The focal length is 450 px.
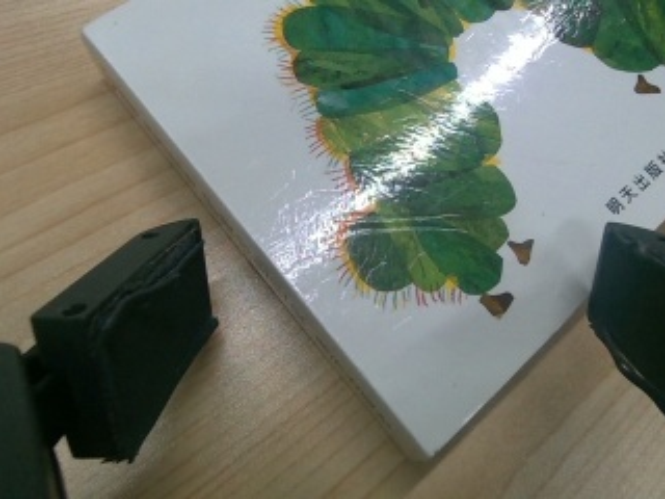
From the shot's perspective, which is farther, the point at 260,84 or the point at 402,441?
the point at 260,84

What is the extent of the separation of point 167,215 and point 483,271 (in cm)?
7.8

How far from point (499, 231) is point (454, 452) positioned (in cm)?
5.0

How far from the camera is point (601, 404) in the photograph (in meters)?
0.105

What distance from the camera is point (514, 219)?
0.312 ft

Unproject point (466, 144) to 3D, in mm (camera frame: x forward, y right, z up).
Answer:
(100, 31, 24)

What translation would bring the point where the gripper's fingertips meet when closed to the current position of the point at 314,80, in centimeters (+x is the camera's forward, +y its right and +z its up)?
(0.2, -2.4, 5.0)

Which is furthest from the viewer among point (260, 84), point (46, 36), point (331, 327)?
point (46, 36)

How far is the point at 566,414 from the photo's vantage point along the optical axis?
10.3cm

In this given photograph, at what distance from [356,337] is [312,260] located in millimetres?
19

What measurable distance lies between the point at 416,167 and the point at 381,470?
6.7 centimetres

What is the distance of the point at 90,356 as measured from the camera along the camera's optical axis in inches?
2.50

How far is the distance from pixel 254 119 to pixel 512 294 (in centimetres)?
7.3

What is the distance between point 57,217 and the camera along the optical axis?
0.372 feet

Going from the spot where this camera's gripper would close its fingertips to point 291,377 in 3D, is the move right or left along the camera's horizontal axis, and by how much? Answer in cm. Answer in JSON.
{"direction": "left", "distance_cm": 2.9}

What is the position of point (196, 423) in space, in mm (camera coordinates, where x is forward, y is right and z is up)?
(97, -28, -36)

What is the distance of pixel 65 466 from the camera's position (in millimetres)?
89

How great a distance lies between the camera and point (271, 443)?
96 millimetres

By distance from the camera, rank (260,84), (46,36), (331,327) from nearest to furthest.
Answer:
(331,327) → (260,84) → (46,36)

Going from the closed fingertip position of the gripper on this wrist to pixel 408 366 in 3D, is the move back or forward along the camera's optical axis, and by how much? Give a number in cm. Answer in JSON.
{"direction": "back", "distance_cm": 2.2}

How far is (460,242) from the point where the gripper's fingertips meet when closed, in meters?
0.019

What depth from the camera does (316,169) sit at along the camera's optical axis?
105 mm

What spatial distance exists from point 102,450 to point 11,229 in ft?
0.225

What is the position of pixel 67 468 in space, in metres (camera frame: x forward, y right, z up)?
(0.089, -0.050, -0.041)

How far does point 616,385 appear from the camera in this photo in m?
0.107

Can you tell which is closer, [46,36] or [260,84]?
[260,84]
